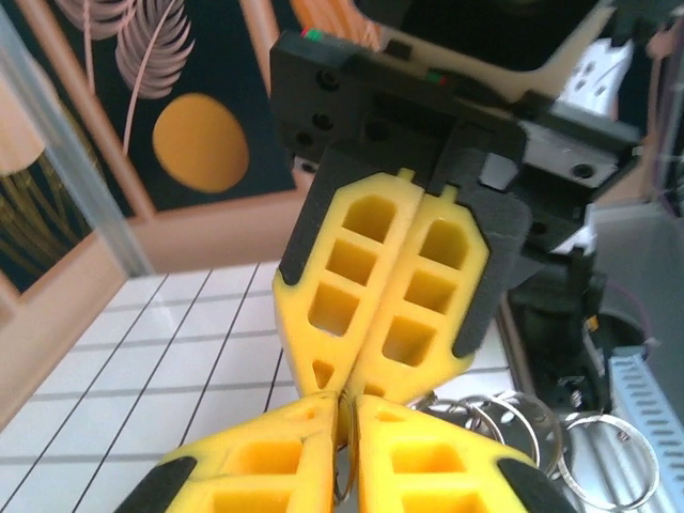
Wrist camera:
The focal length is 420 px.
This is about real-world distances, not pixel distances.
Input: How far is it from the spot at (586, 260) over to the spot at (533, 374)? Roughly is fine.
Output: Straight line: 15cm.
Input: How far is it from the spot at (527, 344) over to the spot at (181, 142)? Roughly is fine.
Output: Straight line: 66cm.
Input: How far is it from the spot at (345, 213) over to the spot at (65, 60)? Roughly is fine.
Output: Straight line: 83cm.
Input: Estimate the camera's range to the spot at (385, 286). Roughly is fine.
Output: Approximately 10cm.
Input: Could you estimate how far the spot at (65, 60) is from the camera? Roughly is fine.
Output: The depth is 71cm.
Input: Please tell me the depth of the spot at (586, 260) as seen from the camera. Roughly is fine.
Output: The depth is 41cm.
